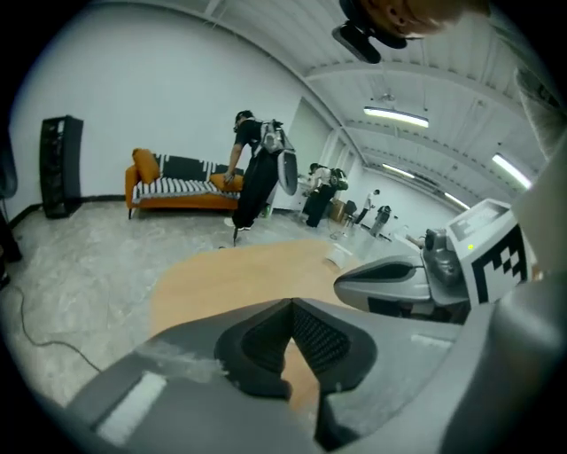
Q: Please tell me whether pixel (227, 230) or pixel (344, 164) is farther from the camera.
A: Pixel (344, 164).
Q: Estimate the real-world distance between pixel (320, 182) and pixel (237, 160).
A: Approx. 1.65 metres.
Q: Work out how far pixel (356, 139) is from pixel (174, 187).
A: Approx. 4.92 metres.
